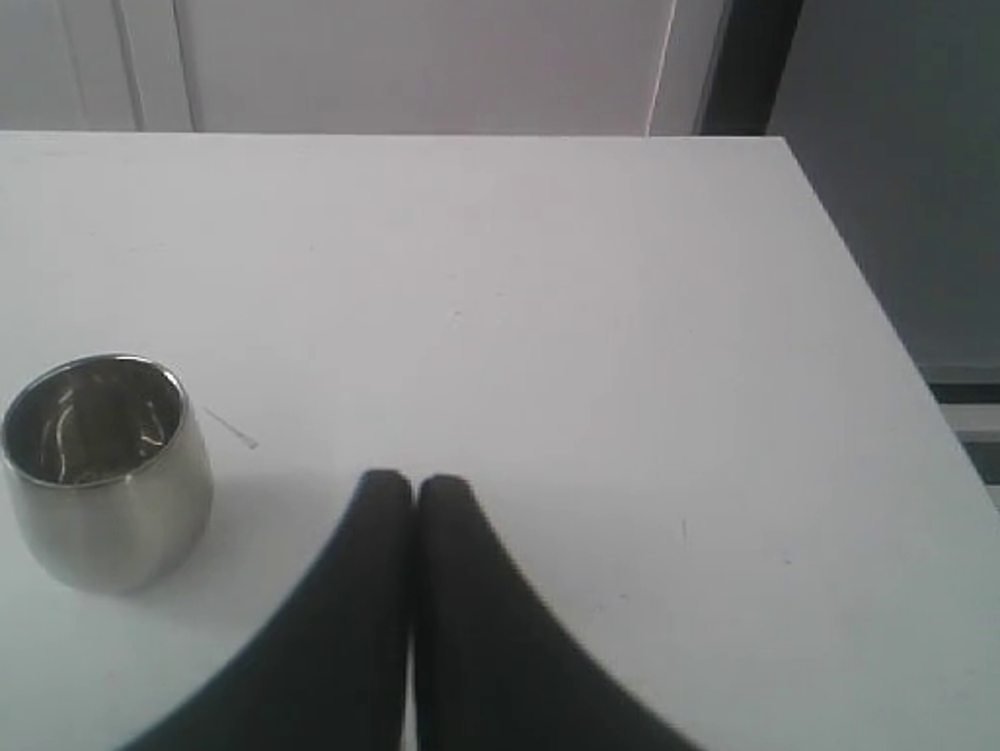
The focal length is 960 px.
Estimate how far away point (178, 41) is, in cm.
110.9
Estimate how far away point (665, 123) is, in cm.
110.6
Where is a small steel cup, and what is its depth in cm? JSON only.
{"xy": [102, 447], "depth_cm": 40.6}
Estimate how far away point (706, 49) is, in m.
1.041
